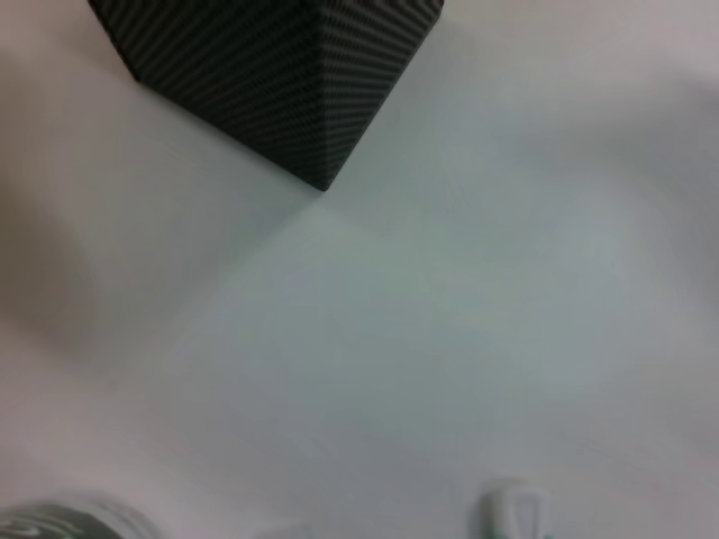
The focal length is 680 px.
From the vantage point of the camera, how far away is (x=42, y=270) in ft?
0.667

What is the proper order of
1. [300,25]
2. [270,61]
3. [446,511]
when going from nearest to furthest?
[300,25] < [270,61] < [446,511]

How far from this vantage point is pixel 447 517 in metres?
0.193

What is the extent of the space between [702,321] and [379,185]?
4.13 inches

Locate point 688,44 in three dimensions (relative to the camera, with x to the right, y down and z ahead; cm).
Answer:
(10.9, -7.4, 22.5)

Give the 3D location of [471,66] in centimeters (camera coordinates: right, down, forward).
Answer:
(3.8, -6.6, 22.1)

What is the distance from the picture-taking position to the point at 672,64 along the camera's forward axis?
22.3cm

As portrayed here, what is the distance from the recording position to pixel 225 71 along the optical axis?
6.52 inches

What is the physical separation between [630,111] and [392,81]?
0.251 feet

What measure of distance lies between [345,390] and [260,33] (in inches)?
4.10

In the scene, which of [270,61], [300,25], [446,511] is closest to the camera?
[300,25]

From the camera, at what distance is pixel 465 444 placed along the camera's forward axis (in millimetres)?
197

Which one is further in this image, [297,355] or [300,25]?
[297,355]

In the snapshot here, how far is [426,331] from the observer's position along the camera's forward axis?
203 millimetres

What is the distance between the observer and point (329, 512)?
192 mm

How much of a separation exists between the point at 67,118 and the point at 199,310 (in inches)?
2.88

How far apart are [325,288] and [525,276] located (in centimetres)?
6.0

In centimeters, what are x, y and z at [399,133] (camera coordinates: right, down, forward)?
(1.5, -4.4, 21.5)

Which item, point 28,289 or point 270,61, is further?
point 28,289

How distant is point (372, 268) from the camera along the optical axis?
206mm

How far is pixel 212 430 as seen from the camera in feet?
0.642

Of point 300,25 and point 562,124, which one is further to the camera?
point 562,124

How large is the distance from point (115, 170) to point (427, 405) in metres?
0.118
